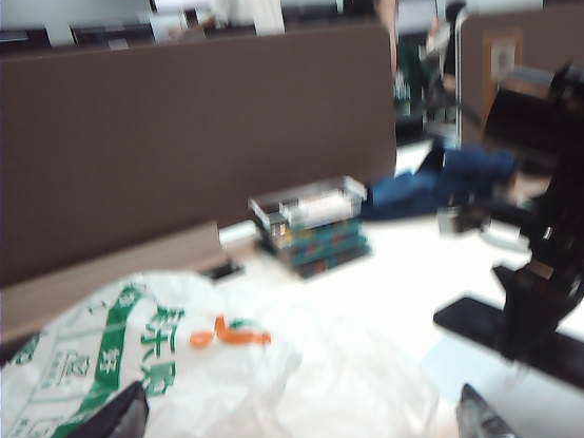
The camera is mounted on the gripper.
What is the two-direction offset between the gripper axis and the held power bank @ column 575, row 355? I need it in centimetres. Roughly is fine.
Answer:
Go 19 centimetres to the right and 20 centimetres down.
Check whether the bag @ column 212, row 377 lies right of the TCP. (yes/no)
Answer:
no
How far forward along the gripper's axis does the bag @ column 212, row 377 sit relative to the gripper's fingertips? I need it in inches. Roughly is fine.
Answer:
Around 6 inches forward.
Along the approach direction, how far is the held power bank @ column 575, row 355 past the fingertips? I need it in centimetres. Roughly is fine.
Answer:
Around 21 centimetres forward.
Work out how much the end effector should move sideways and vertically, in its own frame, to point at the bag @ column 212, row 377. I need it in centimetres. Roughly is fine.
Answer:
The sideways and vertical offset from the gripper's axis to the bag @ column 212, row 377 is 8 centimetres to the left and 17 centimetres down.
